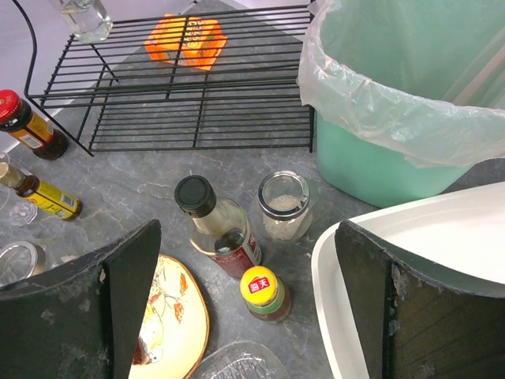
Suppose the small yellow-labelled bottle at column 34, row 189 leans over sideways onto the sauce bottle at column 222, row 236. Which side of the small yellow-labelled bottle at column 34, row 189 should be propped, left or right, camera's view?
right

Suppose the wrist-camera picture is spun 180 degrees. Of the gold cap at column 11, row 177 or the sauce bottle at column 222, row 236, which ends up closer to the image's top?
the sauce bottle

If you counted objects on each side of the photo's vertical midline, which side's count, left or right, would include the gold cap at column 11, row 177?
left

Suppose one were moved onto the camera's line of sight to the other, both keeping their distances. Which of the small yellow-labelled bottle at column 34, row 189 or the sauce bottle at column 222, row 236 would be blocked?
the small yellow-labelled bottle

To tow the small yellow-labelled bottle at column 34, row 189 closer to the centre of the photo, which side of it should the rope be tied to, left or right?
right

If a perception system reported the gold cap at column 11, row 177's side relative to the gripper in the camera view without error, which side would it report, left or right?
left

